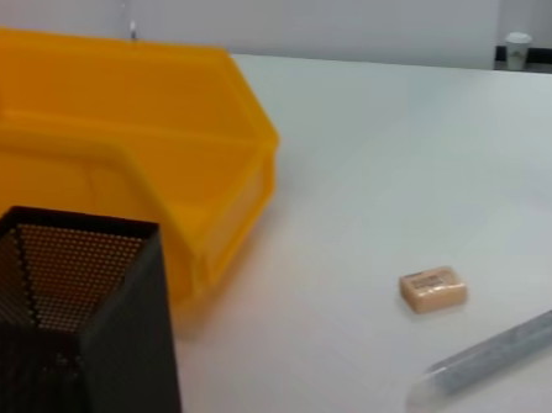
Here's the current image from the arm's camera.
How wide is the tiny beige rectangular eraser where the fingers would close on it? Give it in centimetres.
Roughly 2.3 cm
How long is the tiny beige rectangular eraser in reality? Give it in centimetres.
Roughly 3.6 cm
Estimate the true distance between the grey pen seen at (511, 345) and the tiny beige rectangular eraser seen at (431, 287). Give it in centimetres.
Roughly 5.6 cm
Depth estimate for the tiny beige rectangular eraser, please. Give it in centimetres.
Roughly 43.0 cm
Estimate the camera's range to the grey pen. Give it in centimetres.
Roughly 38.9 cm
